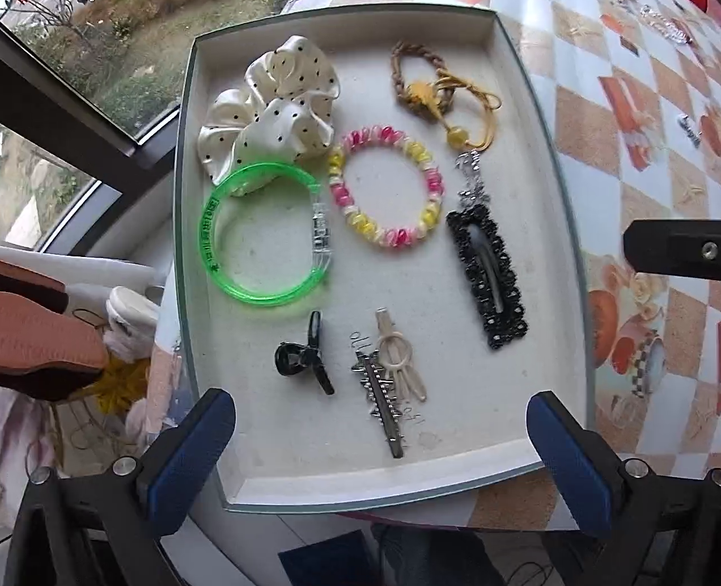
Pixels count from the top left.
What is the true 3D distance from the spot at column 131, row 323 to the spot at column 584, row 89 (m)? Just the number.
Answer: 0.699
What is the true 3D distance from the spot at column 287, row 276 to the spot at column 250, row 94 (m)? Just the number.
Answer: 0.115
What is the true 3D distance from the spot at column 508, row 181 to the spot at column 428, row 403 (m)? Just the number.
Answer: 0.142
